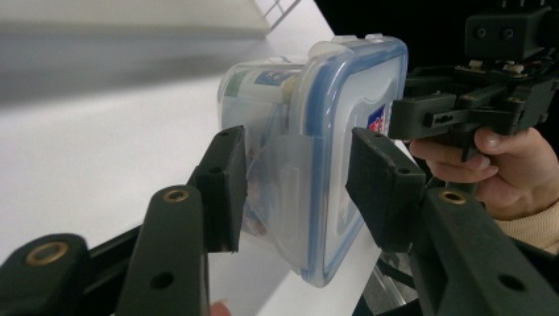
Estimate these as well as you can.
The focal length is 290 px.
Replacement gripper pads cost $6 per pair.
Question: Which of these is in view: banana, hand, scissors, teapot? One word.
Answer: Hand

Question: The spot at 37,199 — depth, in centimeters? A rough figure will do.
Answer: 14

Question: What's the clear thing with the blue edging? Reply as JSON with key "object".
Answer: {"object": "lidded plastic container"}

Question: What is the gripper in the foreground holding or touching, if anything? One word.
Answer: Container

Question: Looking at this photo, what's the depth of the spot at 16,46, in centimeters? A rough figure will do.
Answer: 16

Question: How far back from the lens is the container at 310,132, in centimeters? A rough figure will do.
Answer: 10

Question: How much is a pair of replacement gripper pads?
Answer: $6 per pair

